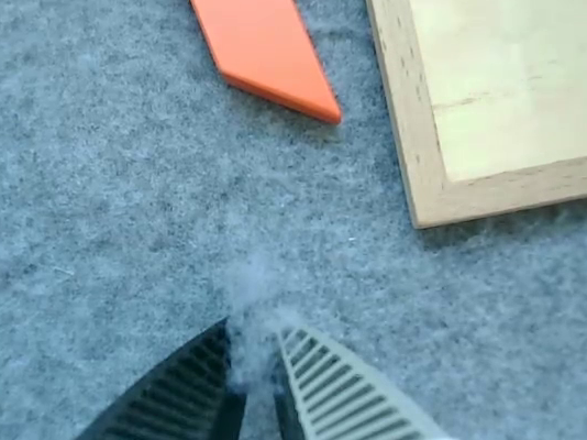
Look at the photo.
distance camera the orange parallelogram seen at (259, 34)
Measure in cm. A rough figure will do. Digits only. 13
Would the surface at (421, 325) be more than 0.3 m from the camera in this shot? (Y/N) N
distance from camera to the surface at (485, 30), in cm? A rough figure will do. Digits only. 13
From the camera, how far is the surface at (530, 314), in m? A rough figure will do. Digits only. 0.12
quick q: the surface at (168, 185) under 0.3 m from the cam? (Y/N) Y
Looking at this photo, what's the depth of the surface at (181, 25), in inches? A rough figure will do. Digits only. 6
